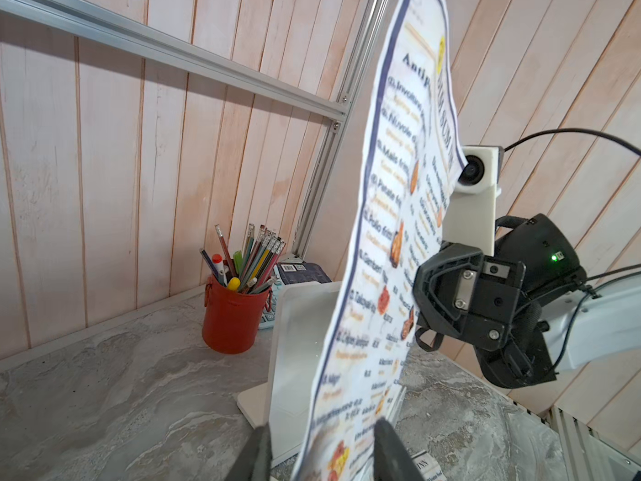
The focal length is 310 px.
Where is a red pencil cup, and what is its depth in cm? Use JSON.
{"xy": [234, 312], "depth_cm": 46.4}
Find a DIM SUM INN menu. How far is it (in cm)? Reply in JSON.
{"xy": [413, 155], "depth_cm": 11.8}
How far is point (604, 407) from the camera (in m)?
0.647
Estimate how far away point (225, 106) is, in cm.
51.9
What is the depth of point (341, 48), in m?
0.691
